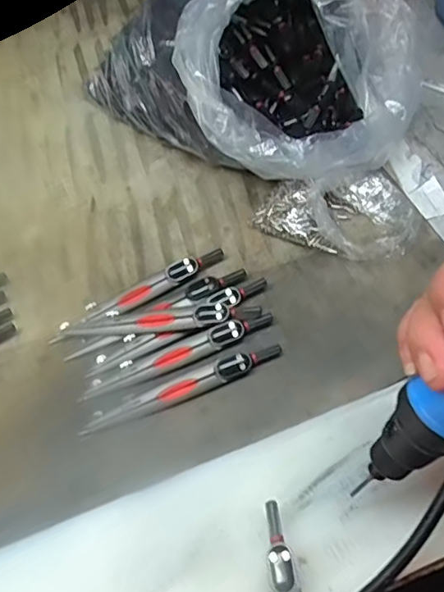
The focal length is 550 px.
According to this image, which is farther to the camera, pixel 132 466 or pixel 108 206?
pixel 108 206

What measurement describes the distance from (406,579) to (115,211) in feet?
1.06

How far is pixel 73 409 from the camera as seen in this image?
352mm

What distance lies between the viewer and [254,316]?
0.36 metres

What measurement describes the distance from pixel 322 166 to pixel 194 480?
0.753 feet

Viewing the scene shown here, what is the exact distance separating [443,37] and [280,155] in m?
0.27

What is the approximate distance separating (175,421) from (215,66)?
24.4cm

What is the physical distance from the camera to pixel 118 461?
12.82 inches

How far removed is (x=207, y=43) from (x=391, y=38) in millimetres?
151

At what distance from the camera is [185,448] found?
326mm

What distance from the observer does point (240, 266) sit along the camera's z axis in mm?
399

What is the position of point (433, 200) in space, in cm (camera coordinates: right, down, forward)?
(16.1, -7.3, 41.1)

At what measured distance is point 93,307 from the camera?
1.255 feet

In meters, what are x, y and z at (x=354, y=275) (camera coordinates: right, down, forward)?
(0.093, -0.015, 0.382)

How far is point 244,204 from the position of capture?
432 millimetres

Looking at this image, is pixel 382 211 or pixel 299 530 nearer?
pixel 299 530

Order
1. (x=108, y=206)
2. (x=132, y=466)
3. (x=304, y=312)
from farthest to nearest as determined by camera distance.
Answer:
(x=108, y=206) > (x=304, y=312) > (x=132, y=466)

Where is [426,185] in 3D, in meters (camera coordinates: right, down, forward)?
(0.158, -0.085, 0.419)

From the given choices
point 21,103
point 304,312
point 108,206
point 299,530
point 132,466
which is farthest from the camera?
point 21,103

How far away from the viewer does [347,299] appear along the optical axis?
1.217 ft

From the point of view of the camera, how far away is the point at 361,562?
0.891 feet

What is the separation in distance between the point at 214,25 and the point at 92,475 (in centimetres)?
31.0

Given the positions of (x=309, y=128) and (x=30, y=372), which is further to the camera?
(x=309, y=128)
